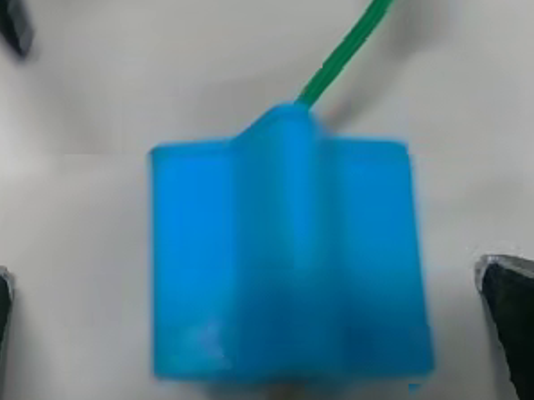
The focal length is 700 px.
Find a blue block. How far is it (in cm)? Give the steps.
Pixel: (289, 266)
Endpoints: (289, 104), (294, 377)
Size in pixels = √((294 − 289)² + (377 − 104)²) = 273 px
Physical size ≈ 3.3 cm
Depth = focal length × physical size / size in pixels = 700 × 3.3 / 273 = 8.5 cm
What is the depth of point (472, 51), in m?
0.115
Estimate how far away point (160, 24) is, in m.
0.120
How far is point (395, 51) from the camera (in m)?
0.115
